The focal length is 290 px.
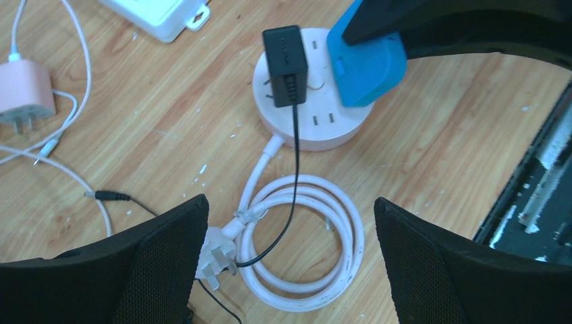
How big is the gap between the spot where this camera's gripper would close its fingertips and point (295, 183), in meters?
0.087

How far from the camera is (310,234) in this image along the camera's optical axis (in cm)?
23.5

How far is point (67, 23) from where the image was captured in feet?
0.930

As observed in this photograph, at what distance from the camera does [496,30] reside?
14.9 centimetres

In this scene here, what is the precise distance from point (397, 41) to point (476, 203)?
151 millimetres

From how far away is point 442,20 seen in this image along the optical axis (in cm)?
16.8

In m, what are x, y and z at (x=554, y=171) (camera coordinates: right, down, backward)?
(0.224, 0.006, -0.245)

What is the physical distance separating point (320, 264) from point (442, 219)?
0.107m

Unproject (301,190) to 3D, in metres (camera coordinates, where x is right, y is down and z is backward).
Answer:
(0.009, 0.021, -0.235)

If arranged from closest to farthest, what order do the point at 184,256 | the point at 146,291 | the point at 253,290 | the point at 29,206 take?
the point at 146,291 < the point at 184,256 < the point at 253,290 < the point at 29,206

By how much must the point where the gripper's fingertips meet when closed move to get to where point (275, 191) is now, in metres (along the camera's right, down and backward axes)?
(-0.012, 0.003, -0.093)

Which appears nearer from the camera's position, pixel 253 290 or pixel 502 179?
pixel 253 290

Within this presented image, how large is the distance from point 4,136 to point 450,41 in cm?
36.2

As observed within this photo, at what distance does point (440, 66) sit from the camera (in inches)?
10.53

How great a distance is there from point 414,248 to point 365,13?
0.485 ft

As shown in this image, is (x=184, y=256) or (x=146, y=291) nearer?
(x=146, y=291)

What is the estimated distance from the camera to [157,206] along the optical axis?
0.794 feet

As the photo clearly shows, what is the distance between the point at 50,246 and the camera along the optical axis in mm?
236

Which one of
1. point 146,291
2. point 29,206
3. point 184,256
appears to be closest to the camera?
point 146,291

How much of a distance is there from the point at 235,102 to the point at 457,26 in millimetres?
177

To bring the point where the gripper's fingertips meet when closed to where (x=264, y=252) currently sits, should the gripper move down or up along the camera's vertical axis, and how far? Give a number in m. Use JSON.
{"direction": "down", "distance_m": 0.045}

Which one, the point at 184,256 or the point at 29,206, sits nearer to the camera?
the point at 184,256

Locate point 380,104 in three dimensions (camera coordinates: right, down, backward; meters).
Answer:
(0.079, -0.054, -0.260)

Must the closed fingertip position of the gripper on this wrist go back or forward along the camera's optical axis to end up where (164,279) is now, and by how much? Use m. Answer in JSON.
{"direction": "back", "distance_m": 0.050}

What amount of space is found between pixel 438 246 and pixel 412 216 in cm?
3.0

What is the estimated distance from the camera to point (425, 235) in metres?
0.093

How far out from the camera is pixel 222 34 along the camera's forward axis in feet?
0.913
